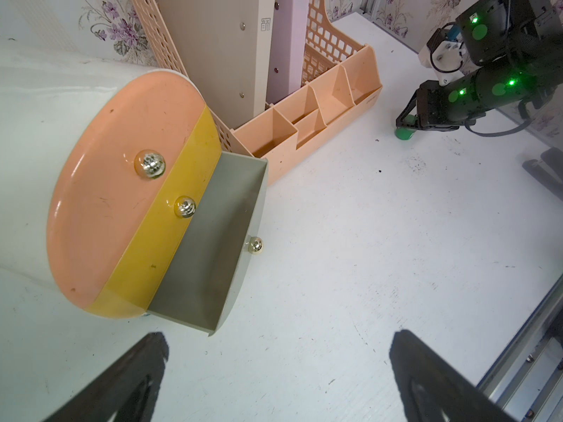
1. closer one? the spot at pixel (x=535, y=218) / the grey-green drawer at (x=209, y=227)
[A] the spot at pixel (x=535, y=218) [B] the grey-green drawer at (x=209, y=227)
[B]
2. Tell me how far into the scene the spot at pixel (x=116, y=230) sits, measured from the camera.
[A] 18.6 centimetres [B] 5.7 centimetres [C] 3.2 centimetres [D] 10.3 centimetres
[A]
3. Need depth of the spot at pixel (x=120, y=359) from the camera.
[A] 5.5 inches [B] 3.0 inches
[B]
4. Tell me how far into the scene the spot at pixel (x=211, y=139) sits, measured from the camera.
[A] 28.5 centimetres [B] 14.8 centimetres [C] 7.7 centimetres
[A]
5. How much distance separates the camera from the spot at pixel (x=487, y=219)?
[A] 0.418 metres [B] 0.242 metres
[A]
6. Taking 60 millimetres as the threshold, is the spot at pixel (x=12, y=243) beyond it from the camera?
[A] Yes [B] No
[A]
